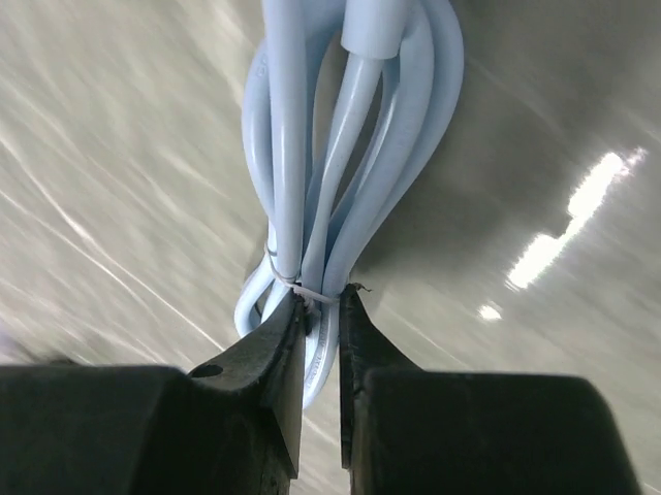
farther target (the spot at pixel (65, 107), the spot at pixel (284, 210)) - the spot at pixel (65, 107)
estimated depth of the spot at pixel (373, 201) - 0.103 meters
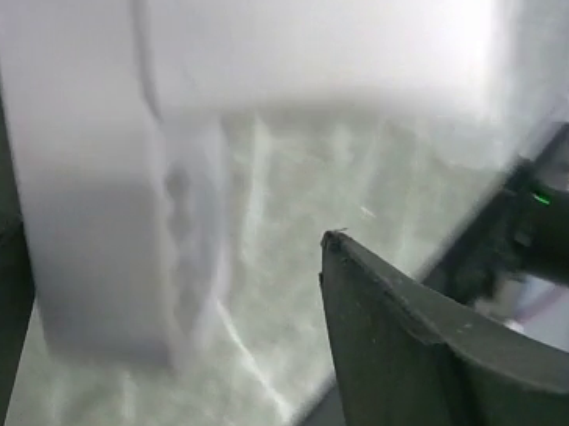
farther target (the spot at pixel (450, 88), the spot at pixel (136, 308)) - the spot at pixel (136, 308)
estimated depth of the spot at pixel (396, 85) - 0.096 meters
